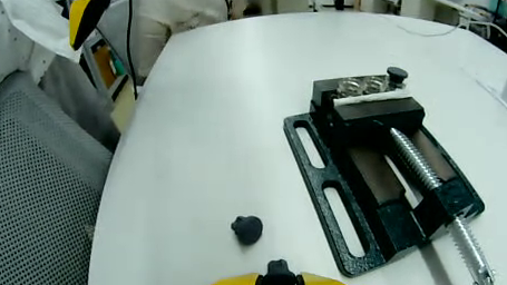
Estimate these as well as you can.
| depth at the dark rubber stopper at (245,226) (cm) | 14 |
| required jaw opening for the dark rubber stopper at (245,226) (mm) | 17 |
